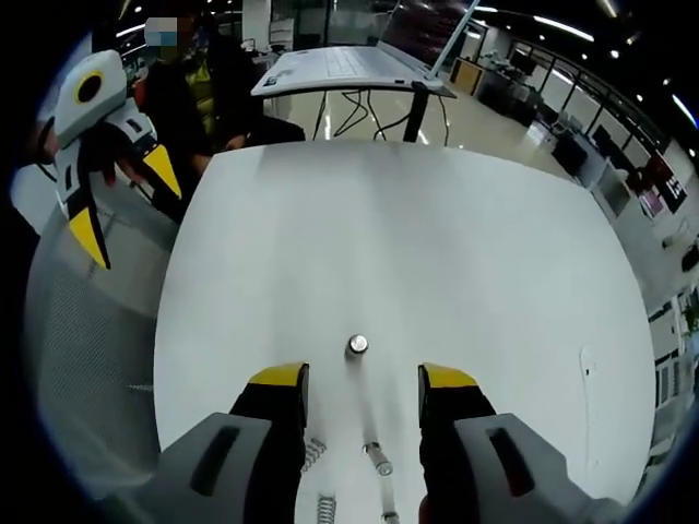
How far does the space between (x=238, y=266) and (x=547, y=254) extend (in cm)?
46.4

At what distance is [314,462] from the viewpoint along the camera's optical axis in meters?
0.147

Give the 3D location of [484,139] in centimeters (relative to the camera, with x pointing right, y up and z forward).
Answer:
(149.5, 151.8, 215.1)

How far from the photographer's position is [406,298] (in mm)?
238

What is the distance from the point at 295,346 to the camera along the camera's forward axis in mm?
202

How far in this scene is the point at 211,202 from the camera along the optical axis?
0.921 ft

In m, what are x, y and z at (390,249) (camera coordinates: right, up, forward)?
(0.037, 0.020, 0.267)

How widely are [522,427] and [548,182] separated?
67.8 centimetres

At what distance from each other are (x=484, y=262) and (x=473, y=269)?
0.078 ft

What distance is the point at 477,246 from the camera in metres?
0.286

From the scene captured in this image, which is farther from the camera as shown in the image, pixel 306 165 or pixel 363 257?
pixel 306 165

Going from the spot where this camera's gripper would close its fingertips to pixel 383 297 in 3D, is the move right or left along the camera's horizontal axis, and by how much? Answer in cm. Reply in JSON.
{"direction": "right", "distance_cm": 2.2}

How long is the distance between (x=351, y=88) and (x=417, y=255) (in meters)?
0.239

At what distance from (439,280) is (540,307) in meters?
0.168

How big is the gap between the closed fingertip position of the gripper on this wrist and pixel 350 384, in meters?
0.079

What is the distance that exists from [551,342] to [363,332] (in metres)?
0.262

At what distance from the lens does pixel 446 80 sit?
3471mm

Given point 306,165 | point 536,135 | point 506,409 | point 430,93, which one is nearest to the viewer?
point 506,409

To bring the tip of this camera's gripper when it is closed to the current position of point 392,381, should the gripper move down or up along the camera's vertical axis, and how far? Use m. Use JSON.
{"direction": "down", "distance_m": 0.044}

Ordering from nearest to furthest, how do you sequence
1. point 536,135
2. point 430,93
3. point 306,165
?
point 430,93
point 306,165
point 536,135

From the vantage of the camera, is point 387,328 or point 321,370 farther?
point 387,328

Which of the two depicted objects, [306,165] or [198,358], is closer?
[198,358]

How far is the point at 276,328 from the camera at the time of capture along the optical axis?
20.8cm

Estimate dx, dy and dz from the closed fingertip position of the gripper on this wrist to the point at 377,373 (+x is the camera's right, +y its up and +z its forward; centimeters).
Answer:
(1.3, -3.7, 7.1)

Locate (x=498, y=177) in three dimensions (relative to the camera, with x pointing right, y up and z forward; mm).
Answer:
(290, 185, 390)

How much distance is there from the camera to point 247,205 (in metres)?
0.282

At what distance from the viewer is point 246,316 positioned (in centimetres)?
21.0
